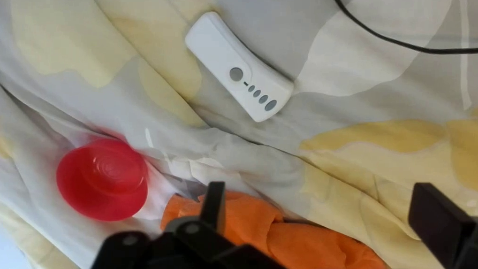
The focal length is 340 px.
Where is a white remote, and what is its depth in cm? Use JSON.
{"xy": [240, 66], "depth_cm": 36.9}
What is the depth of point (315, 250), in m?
0.460
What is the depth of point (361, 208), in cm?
44.3
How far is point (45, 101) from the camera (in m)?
0.427
